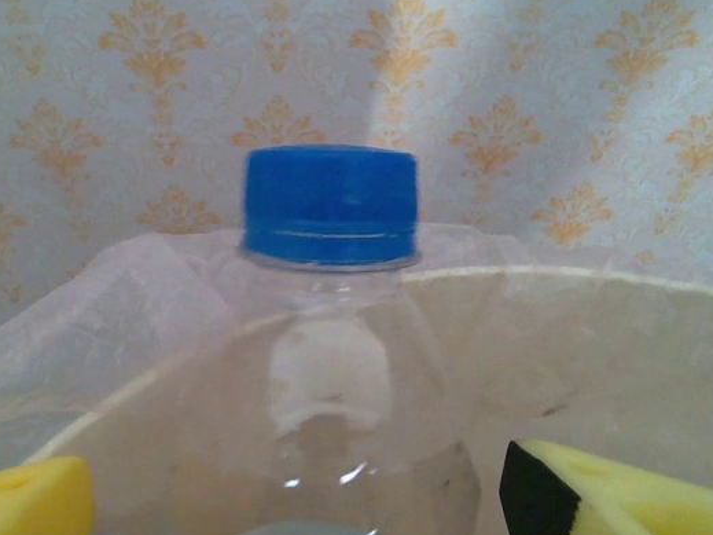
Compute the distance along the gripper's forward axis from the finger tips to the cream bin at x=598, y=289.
49 mm

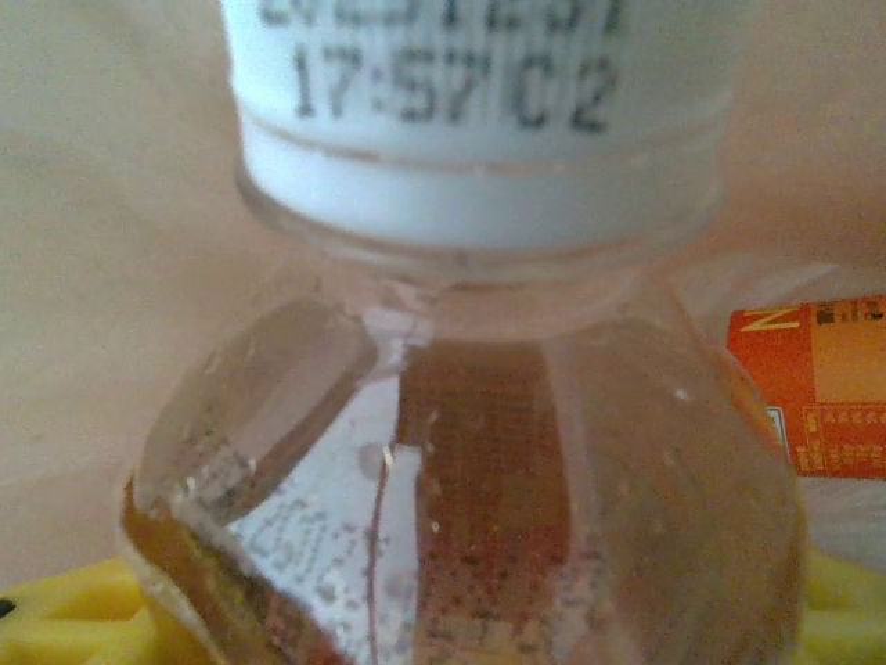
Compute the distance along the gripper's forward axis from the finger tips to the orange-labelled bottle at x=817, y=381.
79 mm

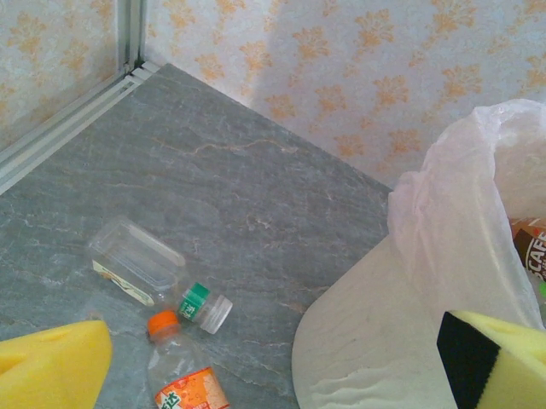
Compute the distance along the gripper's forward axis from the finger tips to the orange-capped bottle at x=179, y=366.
145 mm

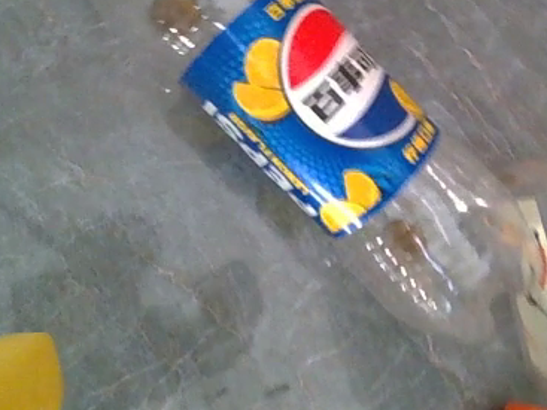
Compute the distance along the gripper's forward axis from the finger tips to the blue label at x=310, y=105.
103 mm

